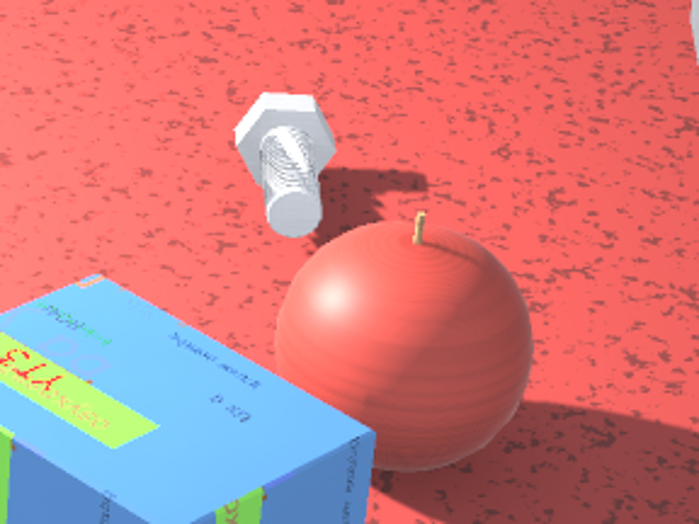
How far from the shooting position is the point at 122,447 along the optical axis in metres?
0.719

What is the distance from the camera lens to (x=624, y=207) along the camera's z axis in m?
1.203

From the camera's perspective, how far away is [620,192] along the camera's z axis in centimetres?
121.2

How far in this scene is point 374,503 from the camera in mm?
1015

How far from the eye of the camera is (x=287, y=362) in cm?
101.0

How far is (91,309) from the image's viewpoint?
0.769m

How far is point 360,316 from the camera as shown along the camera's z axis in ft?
3.251

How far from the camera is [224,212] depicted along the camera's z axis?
1168 mm

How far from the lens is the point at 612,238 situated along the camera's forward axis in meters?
1.181
